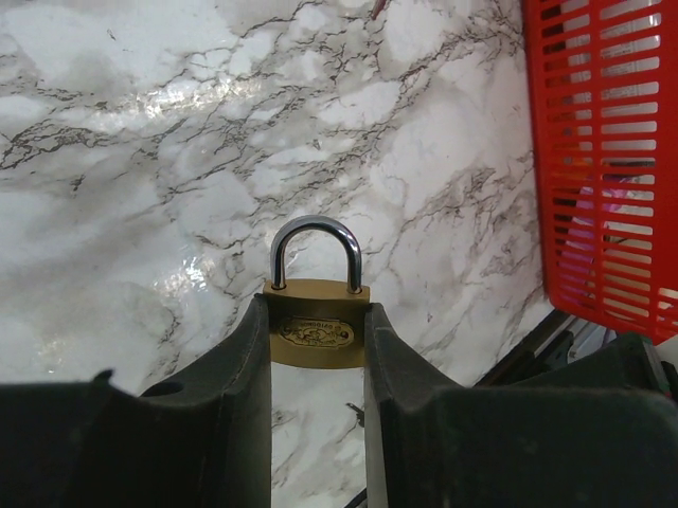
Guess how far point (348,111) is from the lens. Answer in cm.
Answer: Somewhere near 27.0 centimeters.
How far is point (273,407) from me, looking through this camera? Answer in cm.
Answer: It's about 10.3 centimeters away.
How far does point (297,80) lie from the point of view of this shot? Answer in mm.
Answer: About 243 millimeters from the camera.
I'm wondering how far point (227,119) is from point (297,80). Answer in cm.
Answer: About 5.1 centimeters apart.
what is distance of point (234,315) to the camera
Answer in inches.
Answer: About 9.5 inches from the camera.
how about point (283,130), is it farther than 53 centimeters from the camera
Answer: No
